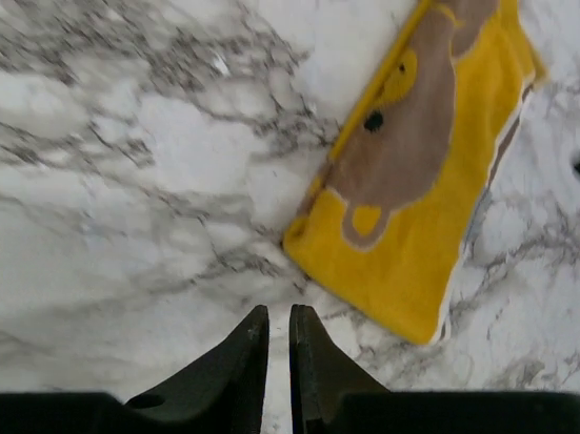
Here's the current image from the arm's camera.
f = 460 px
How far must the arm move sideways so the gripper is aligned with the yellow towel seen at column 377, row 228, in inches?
2.0 in right
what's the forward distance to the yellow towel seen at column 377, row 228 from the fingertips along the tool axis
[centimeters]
9.7 cm
